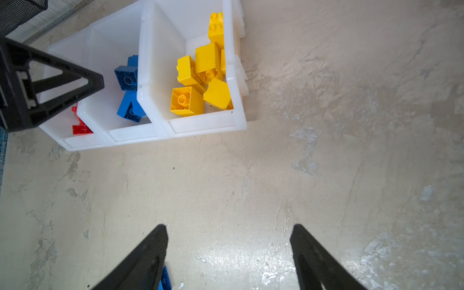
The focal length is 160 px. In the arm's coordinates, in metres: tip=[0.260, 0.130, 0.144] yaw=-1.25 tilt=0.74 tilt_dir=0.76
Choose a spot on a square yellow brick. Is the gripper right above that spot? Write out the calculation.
Square yellow brick: pixel (187, 103)
Going straight down, the gripper lands at: (263, 202)
Gap right in the image: about -0.093 m
Gap up in the image: about 0.126 m
Image right, in the arm's axes = (cos(yaw), sin(yaw)) = (cos(-1.25), sin(-1.25)) = (0.315, -0.949)
Image up, in the arm's axes = (-sin(yaw), cos(yaw)) = (0.949, 0.315)
Move = gap right * image right + gap up * image up = -0.093 * (0.315, -0.949) + 0.126 * (0.949, 0.315) = (0.090, 0.128) m
Target = tip + move = (0.260, 0.130) + (0.090, 0.128) = (0.350, 0.258) m
Distance to move = sqrt(0.090^2 + 0.128^2) = 0.156 m
Lined up (within 0.02 m)? 0.156 >= 0.02, so no
